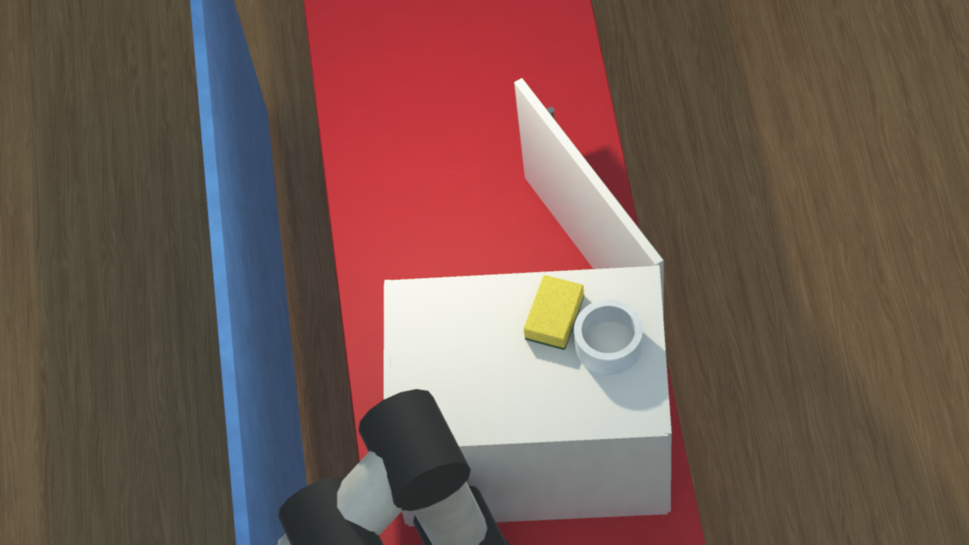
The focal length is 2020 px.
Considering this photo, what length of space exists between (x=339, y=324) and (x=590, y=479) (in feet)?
3.971

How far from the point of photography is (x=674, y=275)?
159.29 inches

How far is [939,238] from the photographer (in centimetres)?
404.1

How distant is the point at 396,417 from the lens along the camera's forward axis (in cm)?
256.5

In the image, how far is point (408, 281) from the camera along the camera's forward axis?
296.9cm

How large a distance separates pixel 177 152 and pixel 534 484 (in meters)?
1.617

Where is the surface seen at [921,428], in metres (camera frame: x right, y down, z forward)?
(0.833, 0.296, 3.843)

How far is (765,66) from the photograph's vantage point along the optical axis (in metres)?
4.278

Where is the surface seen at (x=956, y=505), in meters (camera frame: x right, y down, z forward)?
(0.880, 0.434, 3.761)

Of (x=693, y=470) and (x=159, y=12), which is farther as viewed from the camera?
(x=159, y=12)

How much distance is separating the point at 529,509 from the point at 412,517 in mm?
179

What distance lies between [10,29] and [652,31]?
1.421 metres

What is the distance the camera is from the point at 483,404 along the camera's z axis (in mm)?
2861

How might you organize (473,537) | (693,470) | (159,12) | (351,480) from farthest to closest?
(159,12) → (693,470) → (473,537) → (351,480)

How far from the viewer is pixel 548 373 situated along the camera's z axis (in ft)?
9.441

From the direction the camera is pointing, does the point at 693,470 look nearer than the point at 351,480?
No

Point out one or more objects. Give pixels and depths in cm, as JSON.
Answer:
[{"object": "sponge", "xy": [553, 312], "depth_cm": 288.9}]

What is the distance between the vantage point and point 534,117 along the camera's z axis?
10.280ft
